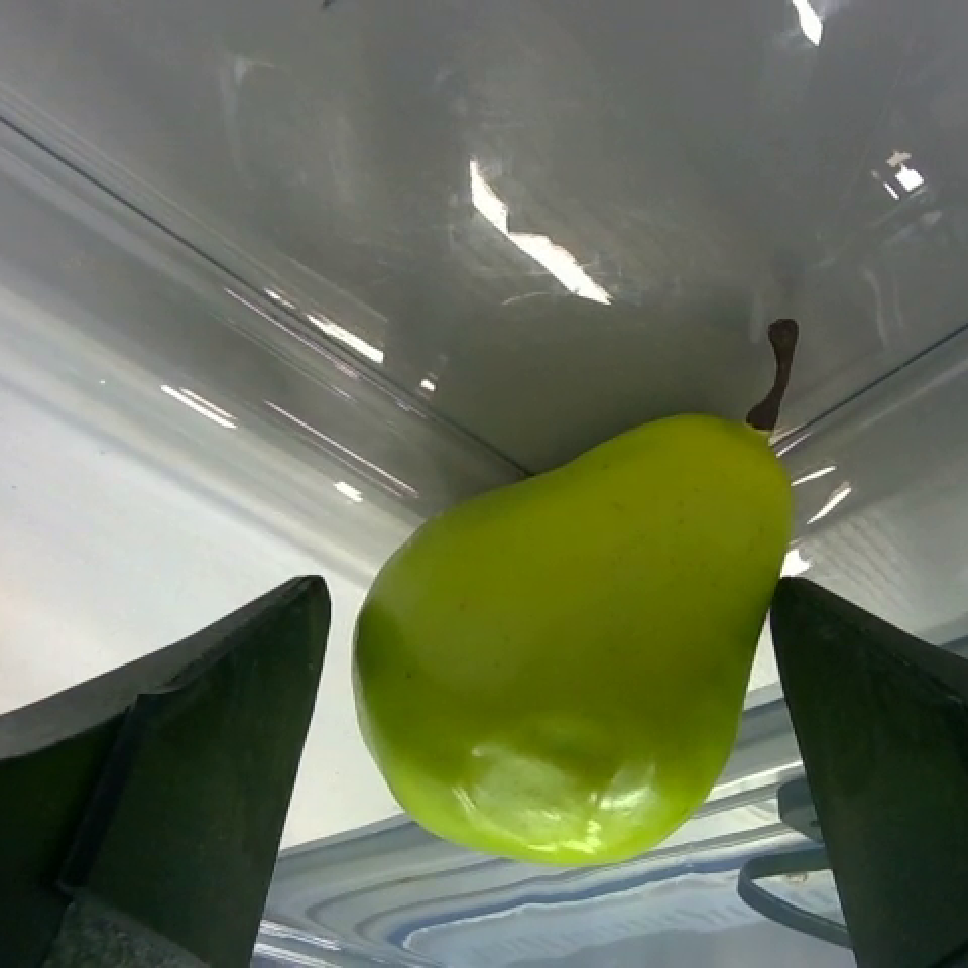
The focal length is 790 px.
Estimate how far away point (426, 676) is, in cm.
12.7
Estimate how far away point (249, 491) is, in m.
0.18
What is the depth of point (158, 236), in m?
0.14
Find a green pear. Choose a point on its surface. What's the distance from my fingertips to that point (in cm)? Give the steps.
Where the fingertips would meet: pixel (547, 595), depth ~ 14.9 cm
Green pear: pixel (559, 634), depth ~ 12.2 cm
Ahead = object depth - fingertip depth = 12.2 - 14.9 = -2.7 cm
Right of the fingertips ~ 0.2 cm
Down from the fingertips ~ 0.2 cm
Straight-line distance = sqrt(ahead**2 + right**2 + down**2) = sqrt((-2.7)**2 + 0.2**2 + 0.2**2) = 2.7 cm
